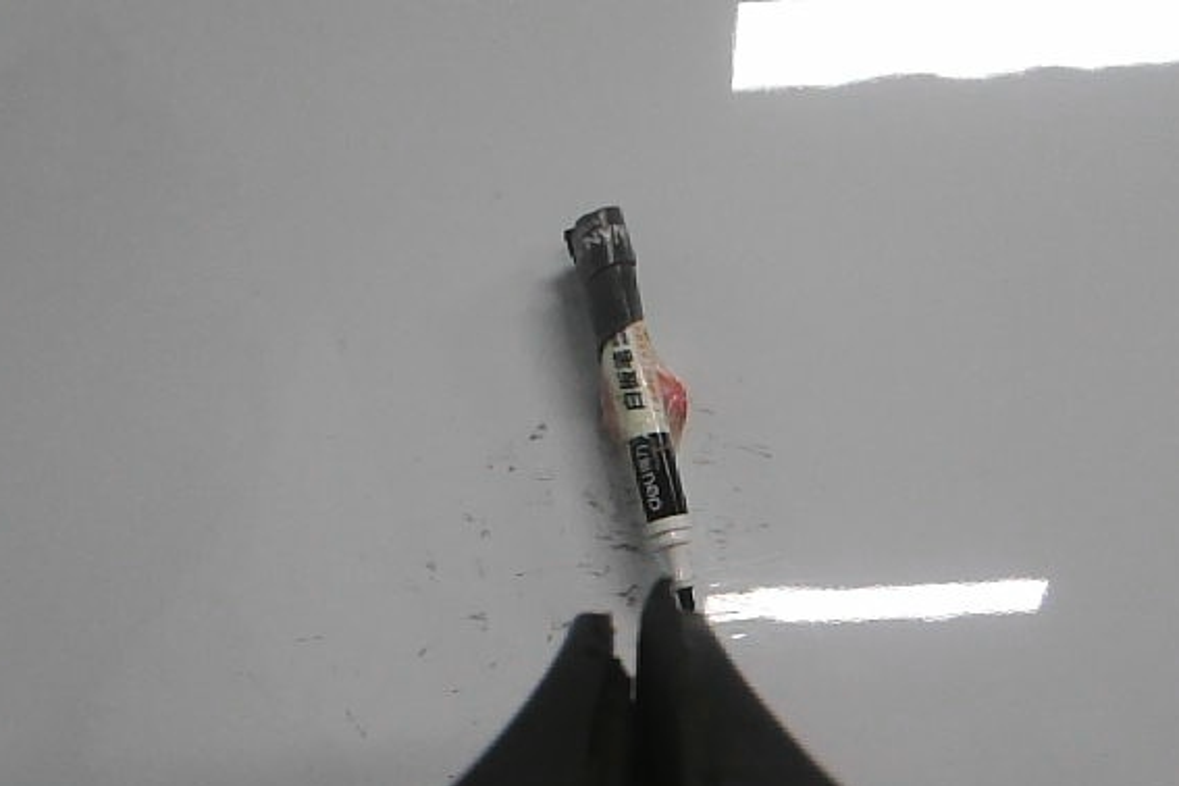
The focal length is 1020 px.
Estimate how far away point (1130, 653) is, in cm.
34.1
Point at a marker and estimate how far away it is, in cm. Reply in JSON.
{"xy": [645, 404], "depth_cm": 33.0}
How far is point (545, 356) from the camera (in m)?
0.361
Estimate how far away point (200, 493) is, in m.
0.349
